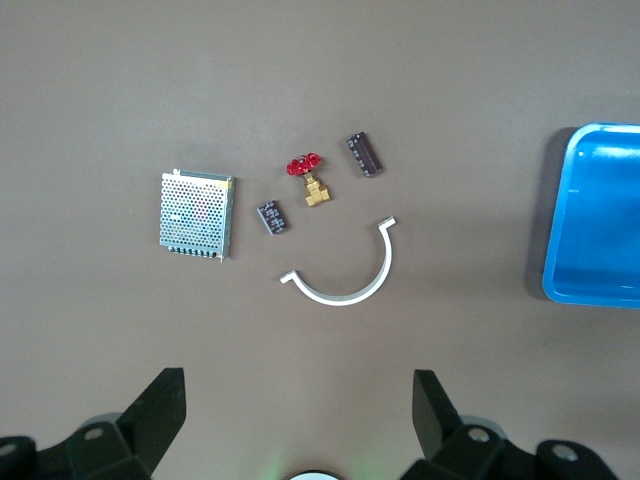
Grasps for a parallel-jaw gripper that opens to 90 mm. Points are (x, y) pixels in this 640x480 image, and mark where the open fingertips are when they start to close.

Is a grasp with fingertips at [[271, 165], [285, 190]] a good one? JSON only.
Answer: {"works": false, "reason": "misses"}

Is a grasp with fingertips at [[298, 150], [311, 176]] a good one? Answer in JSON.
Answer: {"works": true}

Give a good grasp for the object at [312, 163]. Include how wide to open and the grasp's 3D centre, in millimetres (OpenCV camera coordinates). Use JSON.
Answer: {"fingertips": [[299, 150], [309, 178]], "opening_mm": 43, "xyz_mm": [-28, -119, 577]}

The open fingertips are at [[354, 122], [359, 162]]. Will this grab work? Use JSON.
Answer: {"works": false, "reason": "finger_hits_object"}

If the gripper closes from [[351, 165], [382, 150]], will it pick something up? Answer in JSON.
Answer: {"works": true}

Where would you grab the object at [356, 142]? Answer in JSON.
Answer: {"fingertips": [[350, 163], [378, 146]]}

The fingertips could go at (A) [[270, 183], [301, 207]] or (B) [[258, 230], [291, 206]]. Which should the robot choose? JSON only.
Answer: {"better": "B", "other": "misses"}

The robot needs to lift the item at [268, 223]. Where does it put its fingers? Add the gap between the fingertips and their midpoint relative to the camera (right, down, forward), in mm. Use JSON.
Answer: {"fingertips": [[260, 223], [286, 209]], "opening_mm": 47, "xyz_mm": [-77, -43, 604]}

